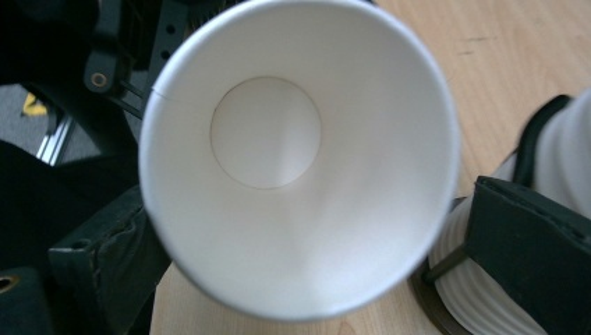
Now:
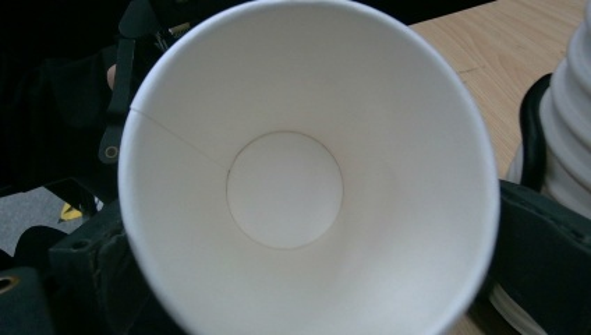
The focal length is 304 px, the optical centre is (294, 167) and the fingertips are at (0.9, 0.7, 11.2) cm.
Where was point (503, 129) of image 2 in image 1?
[494, 113]
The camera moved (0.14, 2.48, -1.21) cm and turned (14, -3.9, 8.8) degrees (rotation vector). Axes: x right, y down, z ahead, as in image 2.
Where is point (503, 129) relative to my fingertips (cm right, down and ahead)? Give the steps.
Match in image 1: (494, 113)
Lens distortion: small
Corrected for the turn = (494, 113) rotated by (-14, 3.9, -8.8) degrees = (514, 155)
Disparity in y = 155 - 129 = 26 px
Pixels from centre = 155 - 167 = -12 px
Depth = (focal length · move down - pixels from centre · move ahead) / disparity = (304 · 2.48 - (-12) · (-1.21)) / 26 = (753.92 - 14.52) / 26 = 739.4 / 26 = 28.4 cm
Right of the camera ≈ 19.7 cm
Down from the camera ≈ -3.6 cm
Offset = (right, down, depth) - fingertips = (19.7, -3.6, 28.4) - (0.9, 0.7, 11.2) = (18.8, -4.3, 17.2) cm
Between the fingers? no
